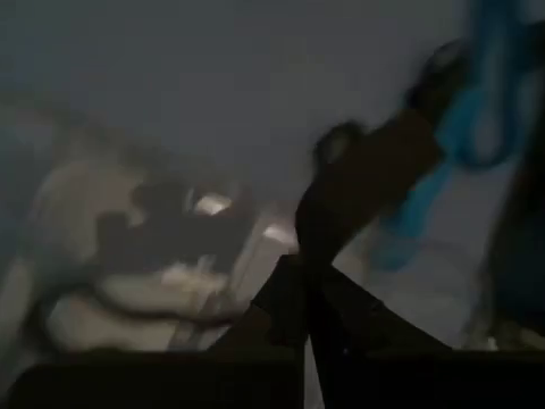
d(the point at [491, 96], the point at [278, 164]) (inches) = 8
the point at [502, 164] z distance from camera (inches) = 13
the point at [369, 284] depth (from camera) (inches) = 12
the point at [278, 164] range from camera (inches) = 11
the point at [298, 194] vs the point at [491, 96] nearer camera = point at [298, 194]
